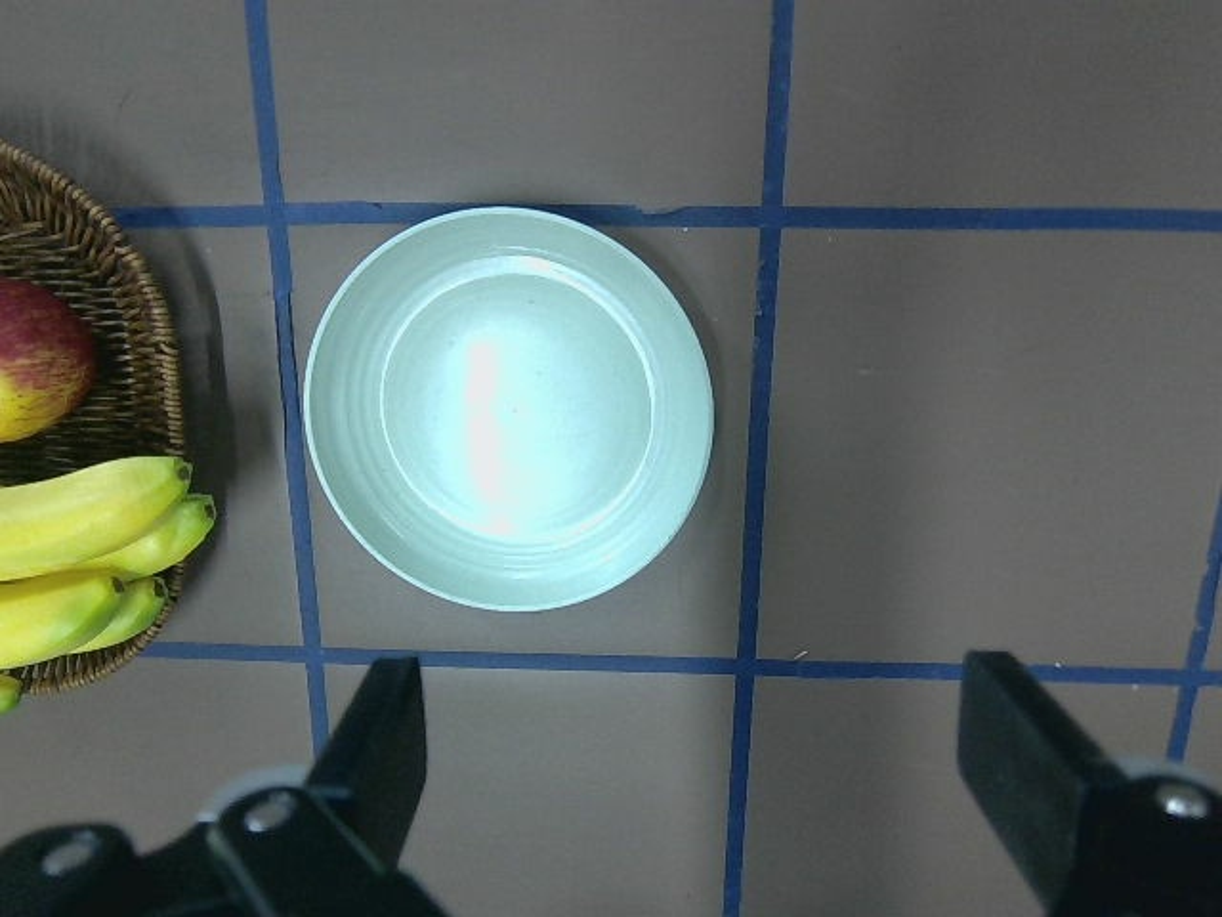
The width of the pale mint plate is 0.20 meters.
